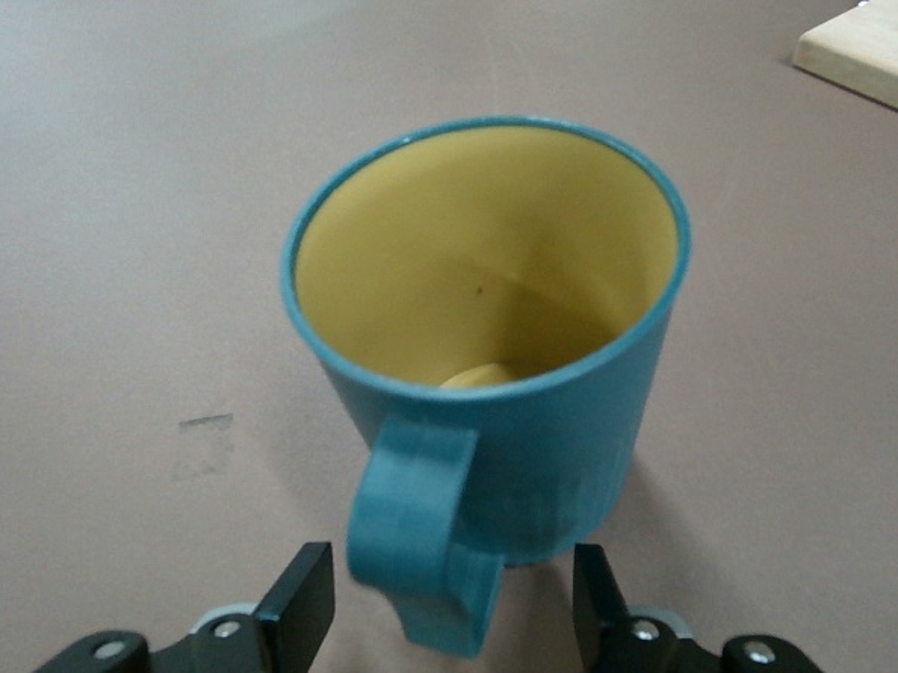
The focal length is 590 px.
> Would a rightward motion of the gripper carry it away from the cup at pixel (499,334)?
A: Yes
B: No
B
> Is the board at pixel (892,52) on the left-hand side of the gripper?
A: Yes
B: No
B
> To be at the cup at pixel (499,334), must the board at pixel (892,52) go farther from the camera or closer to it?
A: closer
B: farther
A
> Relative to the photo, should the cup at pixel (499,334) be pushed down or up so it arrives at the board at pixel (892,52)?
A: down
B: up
B
